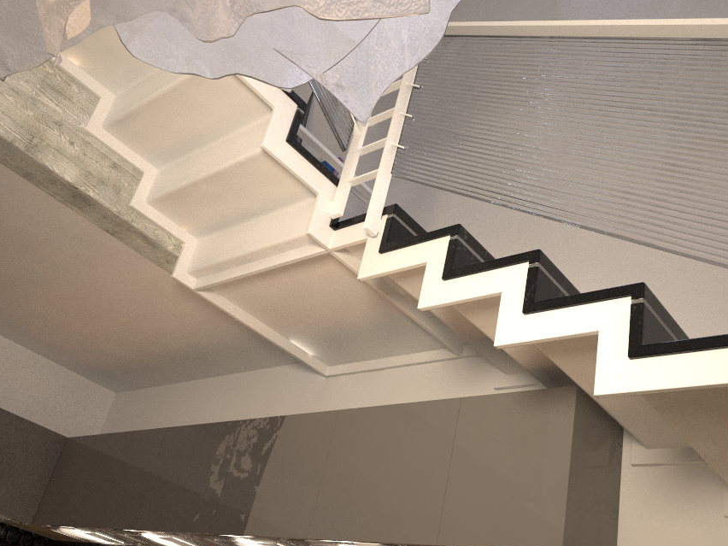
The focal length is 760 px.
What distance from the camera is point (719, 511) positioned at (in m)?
2.27

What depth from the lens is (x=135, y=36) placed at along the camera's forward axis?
88cm

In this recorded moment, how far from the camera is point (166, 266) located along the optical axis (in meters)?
3.38

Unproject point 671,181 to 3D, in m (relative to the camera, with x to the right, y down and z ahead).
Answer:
(0.74, -0.22, 1.84)

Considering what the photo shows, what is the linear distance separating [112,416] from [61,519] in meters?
1.06

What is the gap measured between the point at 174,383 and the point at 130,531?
125 cm

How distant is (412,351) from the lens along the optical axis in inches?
135

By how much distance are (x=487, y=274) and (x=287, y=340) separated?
167 centimetres

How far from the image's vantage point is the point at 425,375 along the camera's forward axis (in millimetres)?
3366

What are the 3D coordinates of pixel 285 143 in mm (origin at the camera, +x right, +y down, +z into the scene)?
(-274, -455, 2678)

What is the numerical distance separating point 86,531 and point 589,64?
11.0 ft

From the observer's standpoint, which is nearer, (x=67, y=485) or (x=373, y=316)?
(x=373, y=316)

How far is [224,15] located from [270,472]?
2691mm

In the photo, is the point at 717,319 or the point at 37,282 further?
the point at 37,282

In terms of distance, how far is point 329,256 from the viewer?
9.48ft

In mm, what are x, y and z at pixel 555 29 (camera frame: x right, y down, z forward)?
(617, -781, 2469)

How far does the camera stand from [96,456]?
4.15 meters

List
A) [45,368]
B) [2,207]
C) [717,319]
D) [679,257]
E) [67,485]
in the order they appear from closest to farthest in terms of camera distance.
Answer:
[717,319], [679,257], [2,207], [67,485], [45,368]

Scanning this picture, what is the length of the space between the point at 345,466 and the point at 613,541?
1.00 meters

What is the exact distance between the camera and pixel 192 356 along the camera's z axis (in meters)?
4.27

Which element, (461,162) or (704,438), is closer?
(704,438)

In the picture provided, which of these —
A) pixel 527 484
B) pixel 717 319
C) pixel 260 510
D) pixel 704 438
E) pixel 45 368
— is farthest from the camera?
pixel 45 368

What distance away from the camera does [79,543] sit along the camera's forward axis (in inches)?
175
